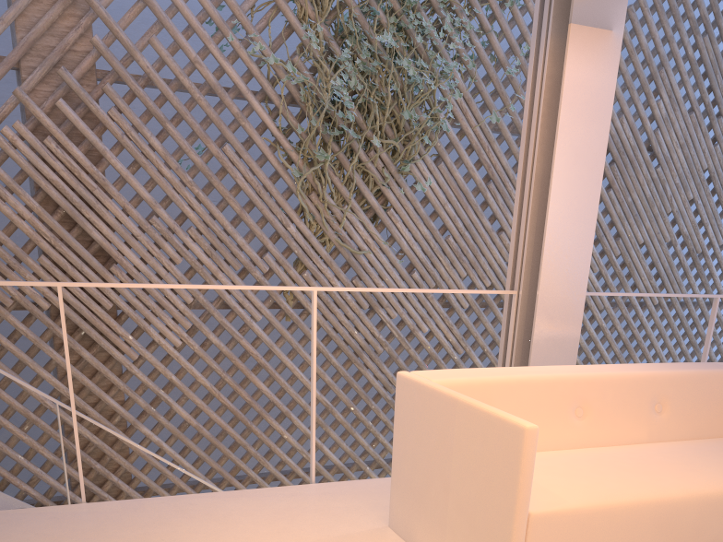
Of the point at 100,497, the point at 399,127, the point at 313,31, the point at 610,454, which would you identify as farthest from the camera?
the point at 399,127

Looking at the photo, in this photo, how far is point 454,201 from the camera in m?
3.78

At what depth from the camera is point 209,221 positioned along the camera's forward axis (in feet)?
10.6

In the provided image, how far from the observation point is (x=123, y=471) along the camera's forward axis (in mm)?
3152

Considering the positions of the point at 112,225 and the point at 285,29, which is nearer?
the point at 112,225

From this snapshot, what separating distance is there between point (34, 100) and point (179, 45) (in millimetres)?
543

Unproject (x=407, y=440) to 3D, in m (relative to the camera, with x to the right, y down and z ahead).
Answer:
(0.09, 0.33, 1.56)

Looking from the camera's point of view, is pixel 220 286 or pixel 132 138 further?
pixel 132 138

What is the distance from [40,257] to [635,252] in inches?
118

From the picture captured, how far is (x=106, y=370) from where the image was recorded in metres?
3.06

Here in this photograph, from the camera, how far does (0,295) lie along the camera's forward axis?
2.89 metres

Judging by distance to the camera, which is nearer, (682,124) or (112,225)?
(112,225)

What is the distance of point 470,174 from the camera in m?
3.84

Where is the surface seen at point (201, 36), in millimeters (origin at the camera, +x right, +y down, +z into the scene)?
(-569, -779, 3220)

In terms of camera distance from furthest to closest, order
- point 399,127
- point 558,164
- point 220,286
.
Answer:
1. point 399,127
2. point 558,164
3. point 220,286

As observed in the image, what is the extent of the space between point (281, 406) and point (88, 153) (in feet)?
3.90

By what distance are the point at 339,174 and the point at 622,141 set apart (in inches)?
62.4

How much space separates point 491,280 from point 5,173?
214 cm

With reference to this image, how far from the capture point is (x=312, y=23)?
11.3ft

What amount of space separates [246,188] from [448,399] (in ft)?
6.79

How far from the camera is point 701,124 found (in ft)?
14.7

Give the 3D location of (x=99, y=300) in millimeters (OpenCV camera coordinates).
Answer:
(-992, 118, 3054)

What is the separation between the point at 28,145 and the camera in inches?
120
